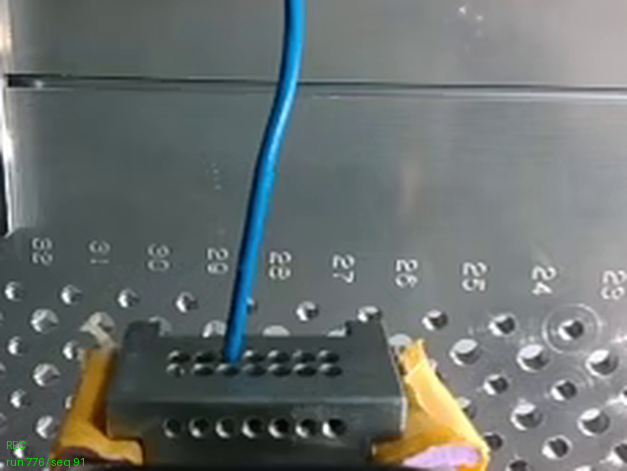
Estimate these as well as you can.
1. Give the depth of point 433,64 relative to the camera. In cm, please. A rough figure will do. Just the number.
24
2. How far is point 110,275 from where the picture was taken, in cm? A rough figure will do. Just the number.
27
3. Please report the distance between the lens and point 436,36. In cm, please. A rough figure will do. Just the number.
24
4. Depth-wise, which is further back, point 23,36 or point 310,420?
point 23,36
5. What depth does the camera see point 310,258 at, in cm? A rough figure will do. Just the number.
26
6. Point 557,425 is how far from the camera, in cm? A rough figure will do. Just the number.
27
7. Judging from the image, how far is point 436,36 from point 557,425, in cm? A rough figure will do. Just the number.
13
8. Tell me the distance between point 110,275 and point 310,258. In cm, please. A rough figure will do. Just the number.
7
